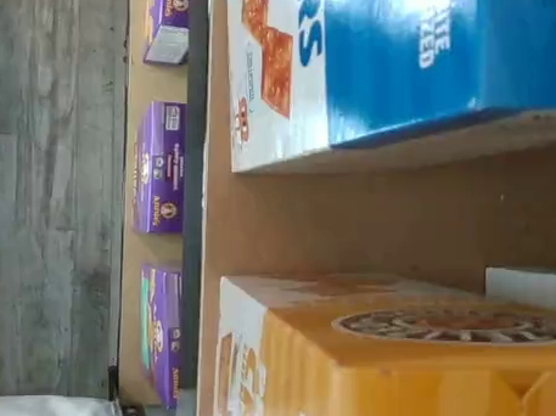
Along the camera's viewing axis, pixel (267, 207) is 12.9 inches out.
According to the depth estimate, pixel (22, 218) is 39.1 inches from the camera.
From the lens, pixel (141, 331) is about 37.1 inches away.
